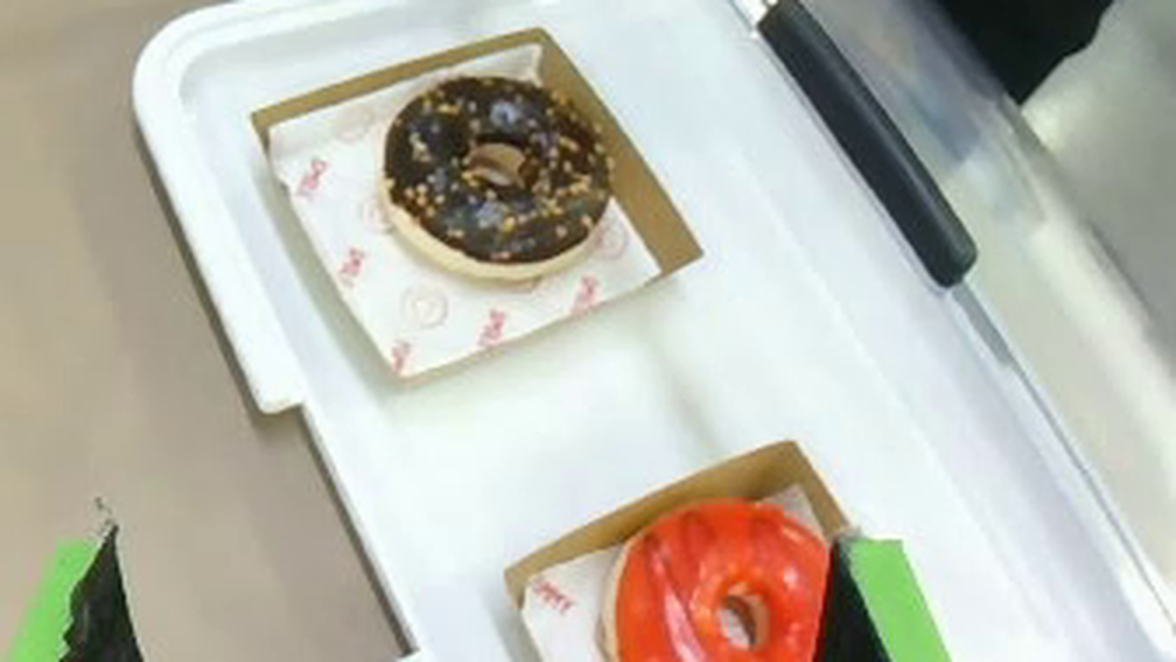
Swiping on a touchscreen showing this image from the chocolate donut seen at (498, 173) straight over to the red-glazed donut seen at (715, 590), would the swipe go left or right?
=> right
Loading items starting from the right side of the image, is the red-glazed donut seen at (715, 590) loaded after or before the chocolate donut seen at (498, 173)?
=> before
